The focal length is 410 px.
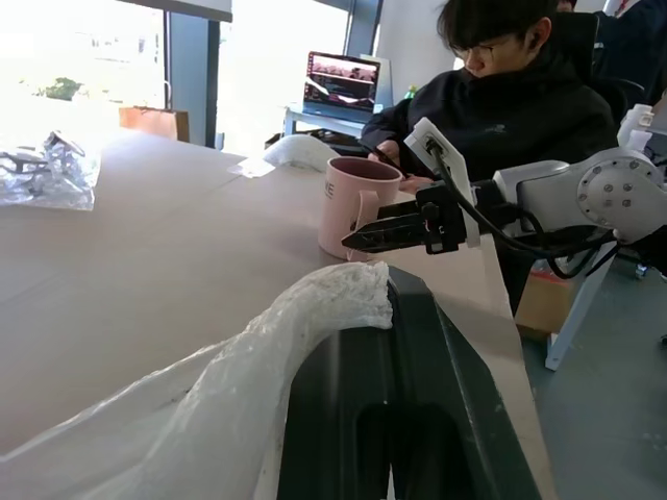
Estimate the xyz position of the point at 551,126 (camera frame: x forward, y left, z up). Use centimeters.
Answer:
(85.6, -45.2, 26.3)

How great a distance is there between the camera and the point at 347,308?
7.2 centimetres

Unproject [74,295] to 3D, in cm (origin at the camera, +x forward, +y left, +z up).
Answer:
(31.0, 20.1, -3.4)

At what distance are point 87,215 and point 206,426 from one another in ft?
1.446

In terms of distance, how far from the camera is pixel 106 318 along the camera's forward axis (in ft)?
0.962

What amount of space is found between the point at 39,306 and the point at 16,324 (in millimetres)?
22

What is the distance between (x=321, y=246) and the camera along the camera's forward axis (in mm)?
451

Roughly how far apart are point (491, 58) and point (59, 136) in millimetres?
823

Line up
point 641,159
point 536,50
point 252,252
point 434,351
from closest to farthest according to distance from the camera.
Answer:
point 434,351
point 641,159
point 252,252
point 536,50

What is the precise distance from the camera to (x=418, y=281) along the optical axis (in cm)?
7.9

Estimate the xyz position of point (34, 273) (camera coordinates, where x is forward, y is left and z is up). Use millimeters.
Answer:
(327, 245, -18)

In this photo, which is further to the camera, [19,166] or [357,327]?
[19,166]

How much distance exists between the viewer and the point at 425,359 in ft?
0.208

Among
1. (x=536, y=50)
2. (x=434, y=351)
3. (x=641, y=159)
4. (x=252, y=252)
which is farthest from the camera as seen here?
(x=536, y=50)

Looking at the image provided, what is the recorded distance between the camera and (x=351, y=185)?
397 millimetres

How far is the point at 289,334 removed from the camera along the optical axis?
0.229ft

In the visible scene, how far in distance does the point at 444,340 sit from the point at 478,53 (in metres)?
0.969

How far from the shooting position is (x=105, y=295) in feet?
1.037

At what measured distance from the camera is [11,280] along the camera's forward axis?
0.314 metres

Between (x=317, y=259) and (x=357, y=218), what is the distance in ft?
0.201

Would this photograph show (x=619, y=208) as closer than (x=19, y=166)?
Yes

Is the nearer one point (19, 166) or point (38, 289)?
point (38, 289)

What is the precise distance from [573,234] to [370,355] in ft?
1.023
